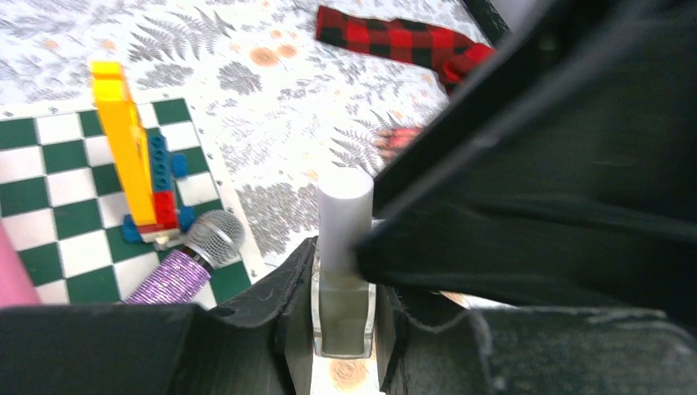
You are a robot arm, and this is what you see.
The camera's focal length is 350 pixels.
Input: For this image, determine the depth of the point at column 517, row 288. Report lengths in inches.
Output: Depth: 3.1 in.
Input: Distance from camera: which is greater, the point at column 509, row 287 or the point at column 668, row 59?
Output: The point at column 509, row 287 is further away.
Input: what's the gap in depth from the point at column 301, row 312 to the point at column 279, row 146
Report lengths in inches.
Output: 14.1 in more distance.
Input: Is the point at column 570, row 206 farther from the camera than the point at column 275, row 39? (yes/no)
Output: no
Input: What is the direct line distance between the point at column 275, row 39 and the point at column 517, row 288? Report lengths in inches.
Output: It's about 21.6 in.
